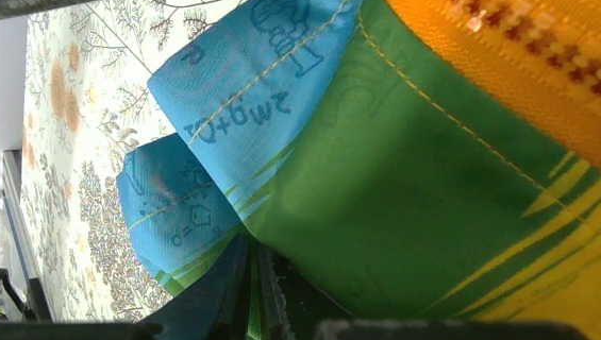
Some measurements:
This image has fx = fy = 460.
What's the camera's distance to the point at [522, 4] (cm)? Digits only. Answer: 8.3
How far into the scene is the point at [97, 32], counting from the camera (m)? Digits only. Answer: 0.262
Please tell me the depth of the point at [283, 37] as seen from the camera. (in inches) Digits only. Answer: 4.7
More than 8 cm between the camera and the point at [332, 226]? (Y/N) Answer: Y
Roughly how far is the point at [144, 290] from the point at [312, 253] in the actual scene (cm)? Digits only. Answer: 15.5
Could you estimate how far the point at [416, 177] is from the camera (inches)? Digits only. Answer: 3.9
